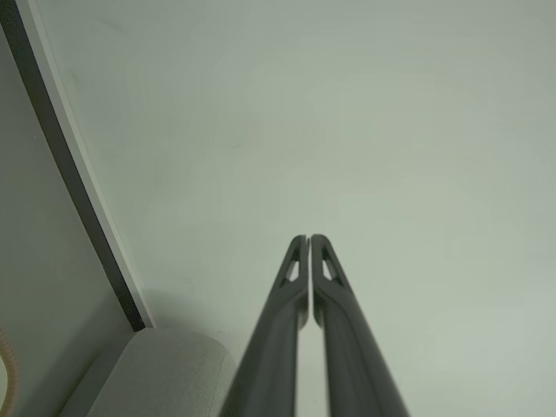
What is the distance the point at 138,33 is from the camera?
488 mm

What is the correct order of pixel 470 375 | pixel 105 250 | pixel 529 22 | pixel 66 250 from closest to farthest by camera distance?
pixel 529 22, pixel 66 250, pixel 105 250, pixel 470 375

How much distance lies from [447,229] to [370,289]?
0.247m

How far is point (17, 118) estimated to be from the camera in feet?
1.730

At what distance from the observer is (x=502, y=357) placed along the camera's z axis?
808 mm

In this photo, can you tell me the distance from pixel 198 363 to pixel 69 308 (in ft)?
1.014

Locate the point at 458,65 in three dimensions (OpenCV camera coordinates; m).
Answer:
(0.311, -0.247, 0.463)

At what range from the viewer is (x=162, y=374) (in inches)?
23.02

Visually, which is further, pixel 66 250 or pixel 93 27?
pixel 66 250

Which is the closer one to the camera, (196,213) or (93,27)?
(93,27)

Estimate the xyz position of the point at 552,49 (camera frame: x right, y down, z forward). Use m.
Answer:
(0.467, -0.274, 0.431)

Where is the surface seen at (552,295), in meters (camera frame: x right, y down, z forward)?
(0.757, 0.238, 0.683)

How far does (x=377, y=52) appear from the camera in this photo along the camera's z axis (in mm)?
468

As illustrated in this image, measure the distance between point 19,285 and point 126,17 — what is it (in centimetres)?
50.5

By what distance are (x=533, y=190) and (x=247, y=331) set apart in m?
0.802

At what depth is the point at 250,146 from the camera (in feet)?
1.857

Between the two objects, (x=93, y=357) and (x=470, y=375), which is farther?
(x=470, y=375)

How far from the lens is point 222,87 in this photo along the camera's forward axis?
1.698ft

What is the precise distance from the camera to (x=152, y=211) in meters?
0.658

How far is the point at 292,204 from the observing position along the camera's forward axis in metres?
0.618

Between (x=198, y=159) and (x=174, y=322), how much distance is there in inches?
20.61

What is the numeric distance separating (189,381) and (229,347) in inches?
12.42

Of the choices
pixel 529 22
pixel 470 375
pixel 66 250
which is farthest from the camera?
pixel 470 375
